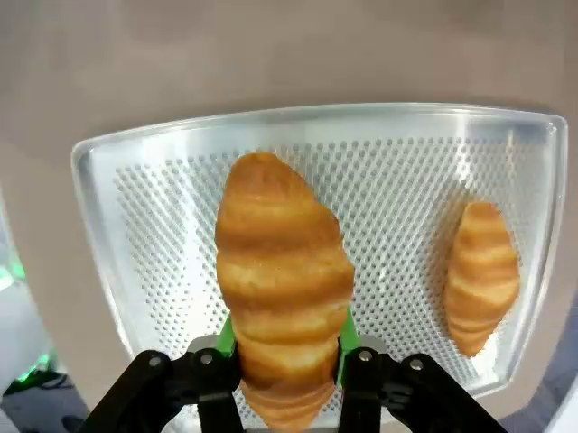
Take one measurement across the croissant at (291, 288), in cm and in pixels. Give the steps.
Actual span ≈ 4.5 cm
Edges: (226, 303), (353, 275)
Apparent span = sqrt((353 - 226)^2 + (303 - 275)^2) = 130 px
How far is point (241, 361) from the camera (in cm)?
10.9
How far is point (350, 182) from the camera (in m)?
0.22
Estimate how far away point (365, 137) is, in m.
0.21
